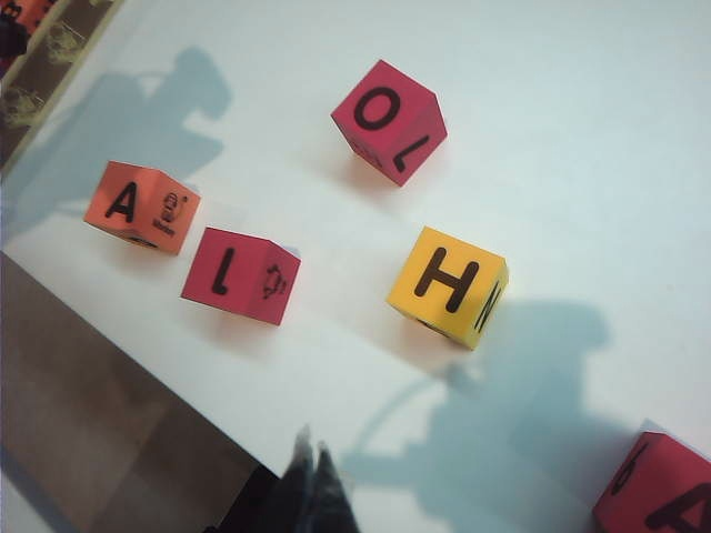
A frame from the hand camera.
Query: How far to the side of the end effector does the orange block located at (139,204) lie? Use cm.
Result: It's 15.6 cm left.
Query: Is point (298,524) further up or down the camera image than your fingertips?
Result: Point (298,524) is further down in the camera image.
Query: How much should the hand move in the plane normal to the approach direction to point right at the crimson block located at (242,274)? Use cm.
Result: Move 7.1 cm left and 9.2 cm down.
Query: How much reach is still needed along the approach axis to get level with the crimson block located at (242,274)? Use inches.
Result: 8.2 in from the fingertips.
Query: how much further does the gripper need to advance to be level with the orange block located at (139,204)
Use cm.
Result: Still 26.7 cm.
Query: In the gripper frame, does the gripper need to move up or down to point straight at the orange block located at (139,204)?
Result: It's down in the gripper's frame.
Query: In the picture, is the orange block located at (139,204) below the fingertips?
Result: No.
